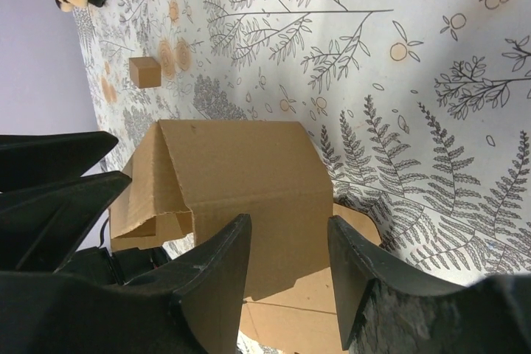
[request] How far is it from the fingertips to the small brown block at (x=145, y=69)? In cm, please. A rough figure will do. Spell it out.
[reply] Twenty-eight centimetres
